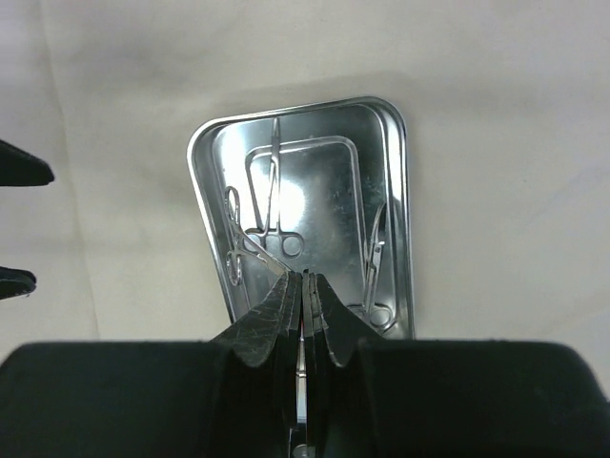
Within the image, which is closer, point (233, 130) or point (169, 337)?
point (233, 130)

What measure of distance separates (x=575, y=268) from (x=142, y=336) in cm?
42.8

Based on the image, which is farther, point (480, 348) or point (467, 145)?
point (467, 145)

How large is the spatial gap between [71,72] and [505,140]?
0.349m

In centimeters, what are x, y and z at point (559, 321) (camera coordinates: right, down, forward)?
(25.8, 9.4, 37.2)

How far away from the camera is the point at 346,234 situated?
33.8 centimetres

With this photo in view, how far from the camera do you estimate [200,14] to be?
0.273m

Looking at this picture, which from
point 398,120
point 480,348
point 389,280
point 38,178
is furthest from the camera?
point 389,280

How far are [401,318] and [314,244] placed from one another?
0.115 m

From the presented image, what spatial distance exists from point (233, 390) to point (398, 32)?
0.971ft

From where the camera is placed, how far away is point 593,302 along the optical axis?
36.4 cm

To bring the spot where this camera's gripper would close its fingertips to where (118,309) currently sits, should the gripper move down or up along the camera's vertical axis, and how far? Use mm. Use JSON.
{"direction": "down", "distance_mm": 62}

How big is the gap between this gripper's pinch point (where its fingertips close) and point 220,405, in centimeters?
11.2

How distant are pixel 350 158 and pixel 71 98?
22.8 cm

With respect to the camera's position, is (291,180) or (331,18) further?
(291,180)

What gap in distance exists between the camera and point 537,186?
320 millimetres

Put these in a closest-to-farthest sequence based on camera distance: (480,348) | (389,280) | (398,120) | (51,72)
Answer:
1. (480,348)
2. (398,120)
3. (51,72)
4. (389,280)

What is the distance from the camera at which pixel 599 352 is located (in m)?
0.387

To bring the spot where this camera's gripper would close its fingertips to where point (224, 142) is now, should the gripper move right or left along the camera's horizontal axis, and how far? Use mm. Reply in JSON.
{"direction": "left", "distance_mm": 62}

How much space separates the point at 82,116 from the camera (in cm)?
29.9

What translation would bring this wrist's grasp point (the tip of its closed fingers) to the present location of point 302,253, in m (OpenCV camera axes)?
(0.003, 0.005, 0.196)

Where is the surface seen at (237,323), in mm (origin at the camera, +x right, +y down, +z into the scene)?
(-16, 23, 90)

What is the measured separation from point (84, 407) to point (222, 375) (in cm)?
1.2

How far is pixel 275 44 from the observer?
0.280 metres

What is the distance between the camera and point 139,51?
11.08 inches

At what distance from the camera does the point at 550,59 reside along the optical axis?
28.3 centimetres

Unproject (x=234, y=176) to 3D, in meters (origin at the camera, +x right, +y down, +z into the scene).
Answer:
(-0.058, -0.043, 0.319)
